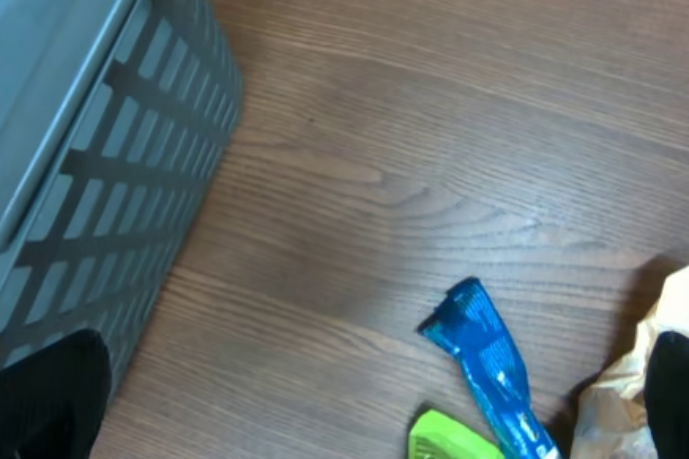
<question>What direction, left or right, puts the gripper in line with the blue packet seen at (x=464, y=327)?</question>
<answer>right</answer>
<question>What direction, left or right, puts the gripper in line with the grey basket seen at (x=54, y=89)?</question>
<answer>left</answer>
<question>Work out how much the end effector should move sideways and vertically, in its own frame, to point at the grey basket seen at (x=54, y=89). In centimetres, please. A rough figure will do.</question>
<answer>9 centimetres left, then 3 centimetres up</answer>
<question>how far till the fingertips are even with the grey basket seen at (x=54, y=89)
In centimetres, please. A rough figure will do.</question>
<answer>7 centimetres</answer>
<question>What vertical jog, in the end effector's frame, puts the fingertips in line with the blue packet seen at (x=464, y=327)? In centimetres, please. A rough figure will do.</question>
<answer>19 centimetres down</answer>
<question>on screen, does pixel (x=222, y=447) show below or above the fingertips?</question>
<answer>below</answer>
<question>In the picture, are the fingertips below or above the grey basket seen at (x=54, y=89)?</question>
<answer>below</answer>
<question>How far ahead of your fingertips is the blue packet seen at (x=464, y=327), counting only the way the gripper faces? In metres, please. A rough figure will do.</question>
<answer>0.22 metres</answer>
